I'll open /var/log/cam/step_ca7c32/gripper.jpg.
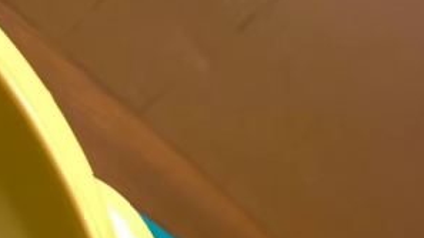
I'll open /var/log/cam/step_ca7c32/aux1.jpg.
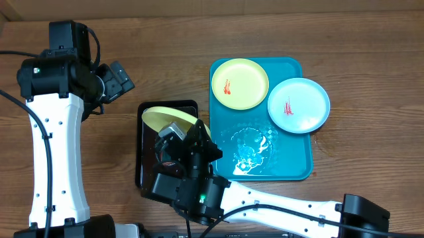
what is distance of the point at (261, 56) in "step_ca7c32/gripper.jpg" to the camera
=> About 0.61 m.
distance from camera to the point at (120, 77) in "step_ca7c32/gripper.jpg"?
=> About 0.62 m.
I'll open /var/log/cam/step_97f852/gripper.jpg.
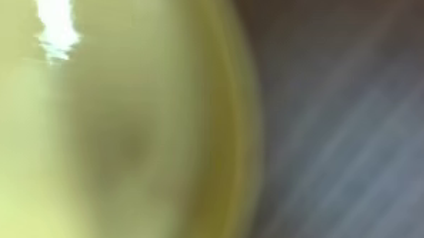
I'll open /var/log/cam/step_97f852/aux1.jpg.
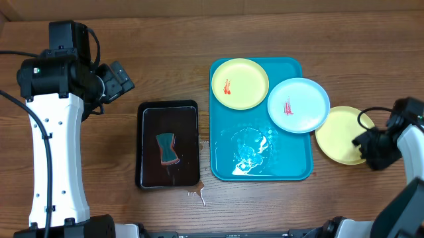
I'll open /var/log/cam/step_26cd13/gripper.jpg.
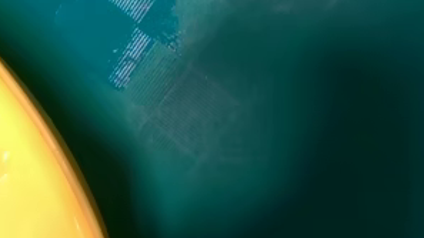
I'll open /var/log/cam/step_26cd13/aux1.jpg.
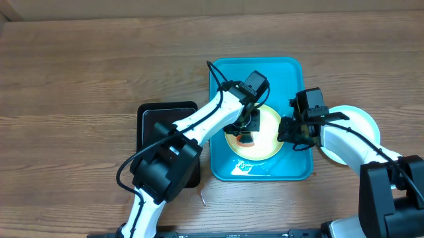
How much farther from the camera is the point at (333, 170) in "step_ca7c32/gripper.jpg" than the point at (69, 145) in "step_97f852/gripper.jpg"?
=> 0.58 m.
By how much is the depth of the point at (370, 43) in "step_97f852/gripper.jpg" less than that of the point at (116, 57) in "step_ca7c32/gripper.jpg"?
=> 0.47 m.
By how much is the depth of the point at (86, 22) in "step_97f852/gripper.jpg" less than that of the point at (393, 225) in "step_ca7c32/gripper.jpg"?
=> 0.65 m.
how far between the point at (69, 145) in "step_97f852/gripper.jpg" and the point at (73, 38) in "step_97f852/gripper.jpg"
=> About 0.03 m.
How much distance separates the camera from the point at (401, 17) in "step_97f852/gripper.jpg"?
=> About 0.13 m.
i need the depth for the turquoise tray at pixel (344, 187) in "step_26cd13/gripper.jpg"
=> About 0.09 m.
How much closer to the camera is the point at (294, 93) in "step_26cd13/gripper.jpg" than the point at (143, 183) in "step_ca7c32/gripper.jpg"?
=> 0.48 m.
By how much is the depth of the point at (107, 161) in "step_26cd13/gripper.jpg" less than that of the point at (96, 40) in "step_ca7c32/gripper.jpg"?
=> 0.50 m.
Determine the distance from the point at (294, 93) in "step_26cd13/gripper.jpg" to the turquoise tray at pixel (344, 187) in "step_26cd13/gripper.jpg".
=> About 0.02 m.
